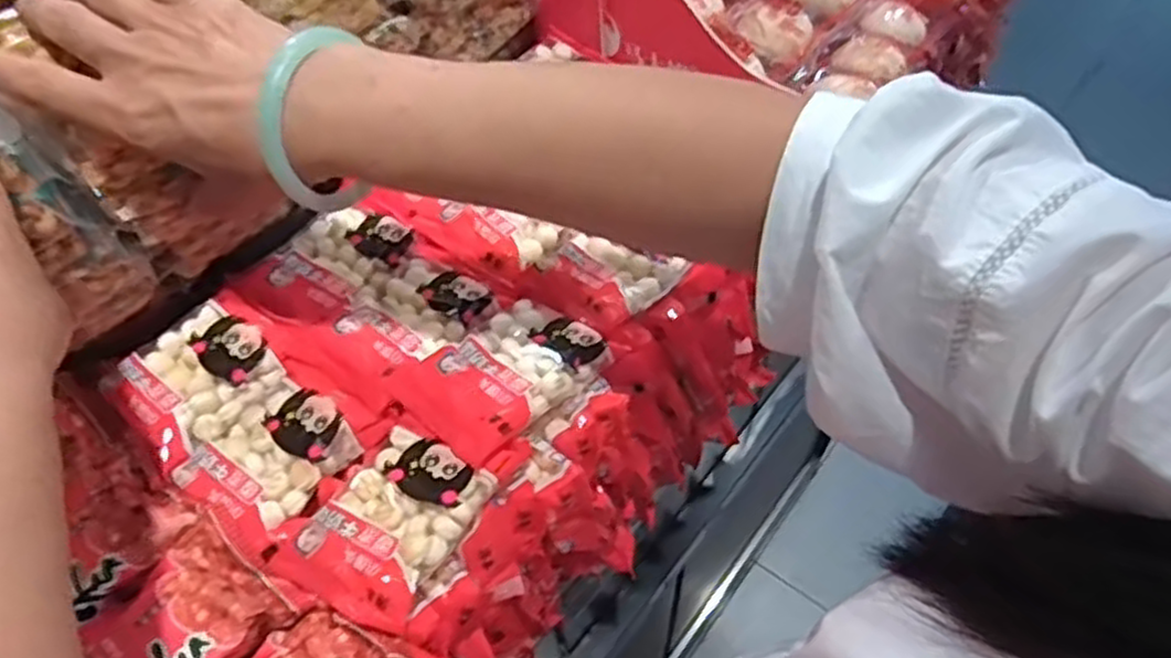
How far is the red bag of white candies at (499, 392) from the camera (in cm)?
41.6
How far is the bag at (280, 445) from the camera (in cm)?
41.4
